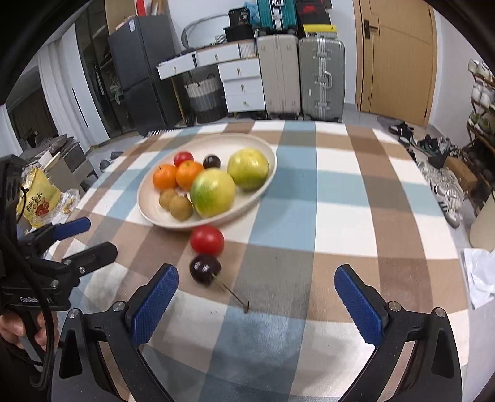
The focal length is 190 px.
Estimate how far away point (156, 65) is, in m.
1.276
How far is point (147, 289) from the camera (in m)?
0.076
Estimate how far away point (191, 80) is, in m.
1.603
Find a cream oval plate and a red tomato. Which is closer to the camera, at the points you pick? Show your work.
Cream oval plate: at (225, 144), depth ~ 30.5 cm
Red tomato: at (207, 239), depth ~ 16.3 cm
Depths: 16.3 < 30.5
Closer to the camera: red tomato
